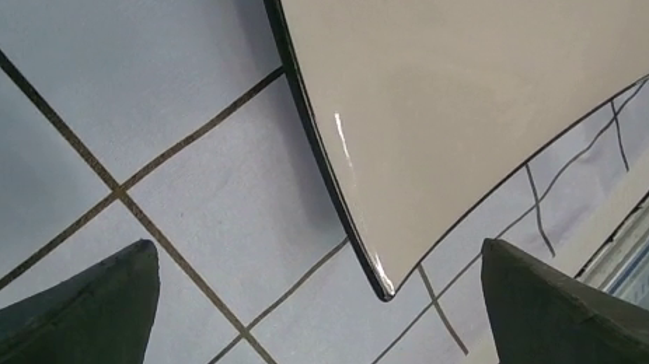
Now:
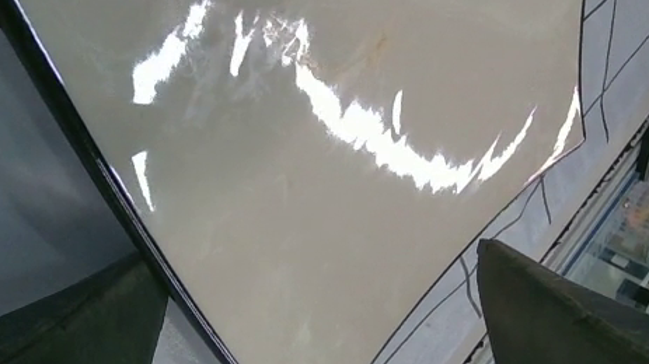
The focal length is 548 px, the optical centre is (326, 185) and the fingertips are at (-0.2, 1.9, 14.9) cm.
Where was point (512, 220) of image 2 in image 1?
[583, 149]
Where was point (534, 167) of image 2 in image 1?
[607, 88]
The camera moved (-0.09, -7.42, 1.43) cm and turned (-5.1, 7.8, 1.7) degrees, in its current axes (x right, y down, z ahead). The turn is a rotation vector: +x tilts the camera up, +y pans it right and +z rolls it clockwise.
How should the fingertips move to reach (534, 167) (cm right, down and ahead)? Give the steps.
Match in image 1: (607, 88)
Lens distortion: small
Without the rotation = (607, 88) rotated by (5.1, -7.8, -1.7) degrees = (519, 37)
Disparity in y = 37 - 167 = -130 px
Pixels from centre = 37 - 185 = -148 px
Depth = (focal length · move down - pixels from centre · move ahead) / disparity = (548 · (-7.42) - (-148) · 1.43) / (-130) = (-4066.16 - (-211.64)) / (-130) = -3854.52 / (-130) = 29.7 cm
Right of the camera = (x - centre x) · depth / focal length = (534 - 326) · 29.7 / 548 = 11.3 cm
Down from the camera = (y - centre y) · depth / focal length = (167 - 185) · 29.7 / 548 = -1.0 cm
Offset = (right, down, depth) - fingertips = (11.3, -1.0, 29.7) - (-0.2, 1.9, 14.9) = (11.5, -2.9, 14.8) cm
Between the fingers? no
